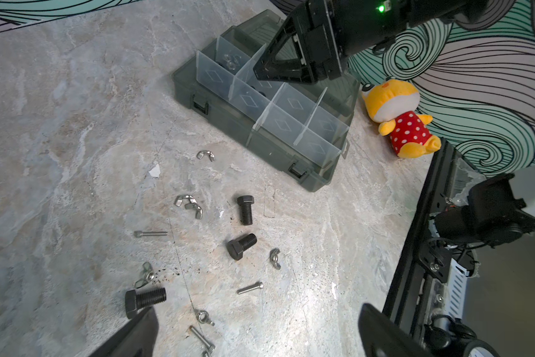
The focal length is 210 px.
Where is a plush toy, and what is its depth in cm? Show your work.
Position in the image: (392, 99)
Edge pixels: (382, 83), (421, 155)
Span in pixels = √((421 − 382)² + (155 − 83)²) = 82 px
Real span ≈ 17.4 cm
Depth = focal length × real span ÷ span in pixels = 210 × 17.4 ÷ 82 = 44.6 cm
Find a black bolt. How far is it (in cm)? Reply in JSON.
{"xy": [137, 301], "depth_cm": 23.2}
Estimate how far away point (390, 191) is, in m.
0.449
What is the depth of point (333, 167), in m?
0.358
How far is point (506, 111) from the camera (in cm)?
50.1
